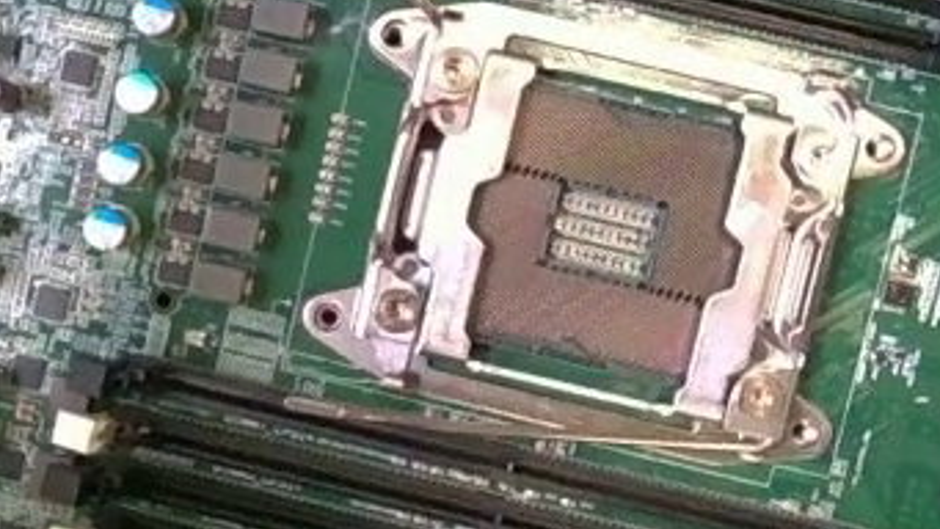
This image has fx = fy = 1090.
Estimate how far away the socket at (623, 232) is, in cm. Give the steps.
Physical size ≈ 8.4 cm
Endpoints: (387, 179), (823, 277)
Apparent size = sqrt((823 - 387)^2 + (277 - 179)^2) = 447 px
Depth = focal length * physical size / apparent size = 1090 * 8.4 / 447 = 20.5 cm
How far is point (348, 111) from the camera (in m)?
0.211
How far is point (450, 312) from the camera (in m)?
0.205
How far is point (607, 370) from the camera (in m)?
0.207
